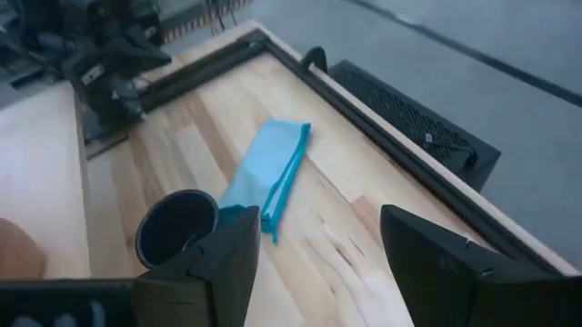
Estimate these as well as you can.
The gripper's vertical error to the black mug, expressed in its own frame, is 6 inches down.
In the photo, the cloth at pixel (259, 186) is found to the left of the gripper.
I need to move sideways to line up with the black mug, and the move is 6 inches left.
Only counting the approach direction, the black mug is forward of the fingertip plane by 9 inches.
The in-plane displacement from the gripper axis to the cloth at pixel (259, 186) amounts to 2 inches left and 5 inches down.
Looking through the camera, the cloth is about 17 inches away.
